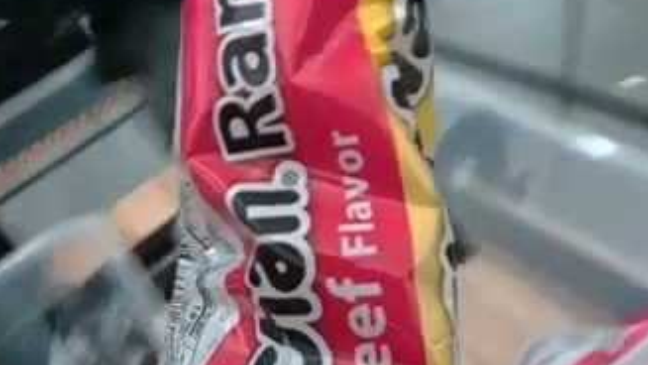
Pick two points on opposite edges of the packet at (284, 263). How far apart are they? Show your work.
Actual size: about 3.4 cm
Edges: (179, 263), (446, 263)
Size in pixels = 446 - 179 = 267 px
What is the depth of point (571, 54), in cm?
189.1
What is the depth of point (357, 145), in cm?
7.3
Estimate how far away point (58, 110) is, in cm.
296.5
